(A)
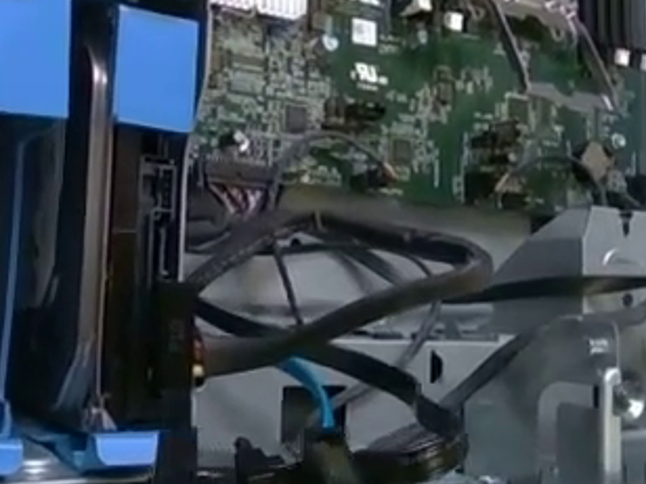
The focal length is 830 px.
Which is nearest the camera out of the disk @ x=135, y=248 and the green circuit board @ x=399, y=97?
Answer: The disk.
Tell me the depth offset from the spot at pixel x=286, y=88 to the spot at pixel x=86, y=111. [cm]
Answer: -17.8 cm.
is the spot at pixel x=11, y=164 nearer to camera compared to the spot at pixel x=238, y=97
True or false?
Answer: True.
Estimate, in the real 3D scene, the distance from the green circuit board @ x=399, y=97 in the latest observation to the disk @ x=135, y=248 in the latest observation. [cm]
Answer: 23.7 cm.
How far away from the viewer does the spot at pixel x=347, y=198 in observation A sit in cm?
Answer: 38.1 cm.
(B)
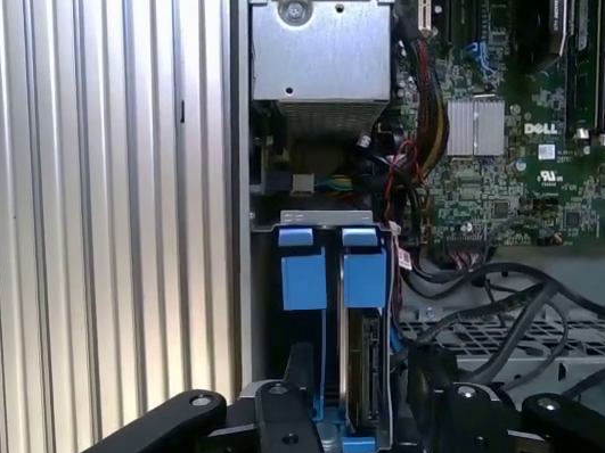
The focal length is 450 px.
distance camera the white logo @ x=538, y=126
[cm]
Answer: 33.8 cm.
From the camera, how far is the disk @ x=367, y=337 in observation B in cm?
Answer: 22.3 cm.
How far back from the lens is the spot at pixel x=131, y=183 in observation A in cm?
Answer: 17.8 cm.
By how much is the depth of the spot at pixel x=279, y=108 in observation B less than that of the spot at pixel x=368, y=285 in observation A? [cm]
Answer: 16.5 cm.
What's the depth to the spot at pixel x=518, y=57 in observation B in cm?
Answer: 32.3 cm.
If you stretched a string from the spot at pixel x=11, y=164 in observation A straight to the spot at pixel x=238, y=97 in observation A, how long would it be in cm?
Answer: 15.4 cm.
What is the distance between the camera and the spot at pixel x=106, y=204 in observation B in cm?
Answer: 37.3 cm.
